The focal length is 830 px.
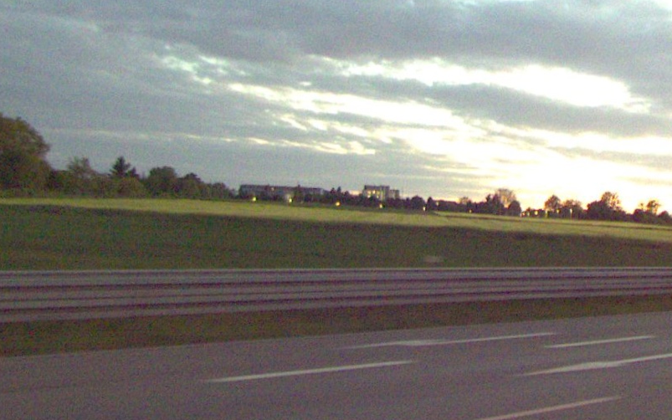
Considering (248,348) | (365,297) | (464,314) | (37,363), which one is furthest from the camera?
(464,314)

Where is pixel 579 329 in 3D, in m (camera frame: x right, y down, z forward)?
(4.81, 2.26, 15.91)

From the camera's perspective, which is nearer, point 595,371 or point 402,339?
point 595,371

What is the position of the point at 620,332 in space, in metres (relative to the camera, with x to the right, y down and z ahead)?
(5.44, 2.24, 15.30)

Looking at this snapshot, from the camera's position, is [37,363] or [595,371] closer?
[595,371]

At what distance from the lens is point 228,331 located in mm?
15094

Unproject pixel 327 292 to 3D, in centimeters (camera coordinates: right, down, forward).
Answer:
(-12, 154, 1617)

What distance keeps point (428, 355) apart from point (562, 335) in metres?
4.08

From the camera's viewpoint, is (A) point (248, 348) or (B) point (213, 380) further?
(A) point (248, 348)

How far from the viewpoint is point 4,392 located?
8.90 m

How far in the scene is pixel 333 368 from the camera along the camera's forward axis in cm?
1058

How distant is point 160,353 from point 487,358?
473 cm

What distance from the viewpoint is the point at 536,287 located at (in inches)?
785

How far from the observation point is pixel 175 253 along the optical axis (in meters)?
27.6

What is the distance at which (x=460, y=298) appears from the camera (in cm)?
1829

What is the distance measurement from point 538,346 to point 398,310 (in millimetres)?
6912

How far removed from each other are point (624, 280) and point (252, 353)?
523 inches

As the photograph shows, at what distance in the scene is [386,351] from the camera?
12395mm

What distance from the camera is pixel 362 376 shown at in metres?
9.99

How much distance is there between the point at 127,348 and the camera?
43.0ft

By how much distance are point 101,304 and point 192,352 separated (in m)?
2.06

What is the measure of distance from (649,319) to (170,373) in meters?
12.4

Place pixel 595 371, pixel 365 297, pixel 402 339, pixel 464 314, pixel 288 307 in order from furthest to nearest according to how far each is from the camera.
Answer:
pixel 464 314, pixel 365 297, pixel 288 307, pixel 402 339, pixel 595 371
